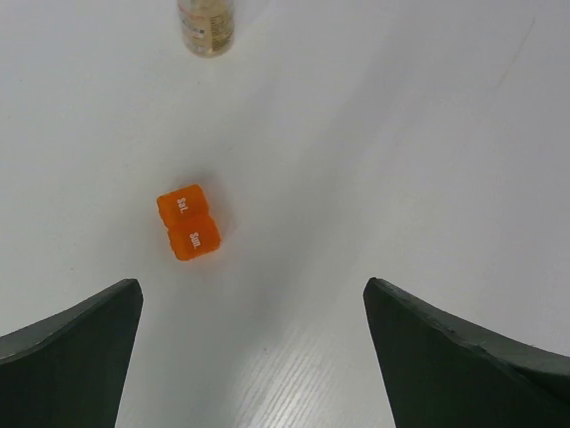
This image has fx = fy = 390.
To get my fingers lined up with the bottle, which way and how far do I move sideways? (Unit: centimetres)
Answer:
left 4.1
How far from the tips of my gripper is the small orange box at 194,237? (Unit: centimetres)
Answer:
18.1
How far in front of the end effector tip, along its axis, is the bottle? (Unit: centimetres)
Answer:
28.3
